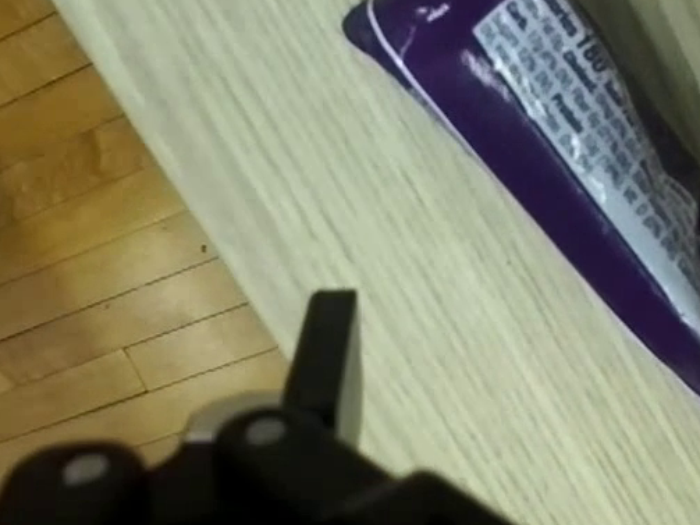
Find the difference in distance from the camera, the spot at (516, 373) versus the spot at (553, 191).
A: 2 in
B: 5 in
C: 3 in
A
Depth of the spot at (631, 243) from the viewer?
A: 7 in
B: 3 in
A
I need the actual distance from the spot at (628, 481) to the spot at (631, 243), not the on-screen one. Report lengths in inches. Roughly is fine.
3 in
